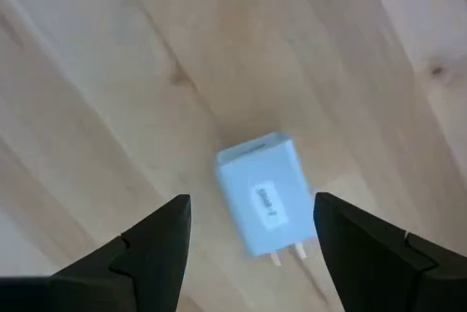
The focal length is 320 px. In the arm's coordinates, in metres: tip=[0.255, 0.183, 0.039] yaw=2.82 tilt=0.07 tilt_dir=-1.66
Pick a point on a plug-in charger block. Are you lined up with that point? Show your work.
Plug-in charger block: at (261, 178)
Going straight down, the gripper lands at: (255, 183)
Offset right in the picture ≈ 0.002 m
Offset up in the picture ≈ 0.003 m
Picture right, in the arm's axes = (cos(yaw), sin(yaw)) = (cos(2.82), sin(2.82)) = (-0.949, 0.316)
Picture up, in the arm's axes = (-sin(yaw), cos(yaw)) = (-0.316, -0.949)
Move = offset right × picture right + offset up × picture up = 0.002 × (-0.949, 0.316) + 0.003 × (-0.316, -0.949) = (-0.003, -0.002) m
Target = tip + move = (0.255, 0.183) + (-0.003, -0.002) = (0.252, 0.181) m
Length of the move = √((-0.003)² + (-0.002)²) = 0.004 m
Lined up (within 0.02 m)? 0.004 < 0.02, so yes
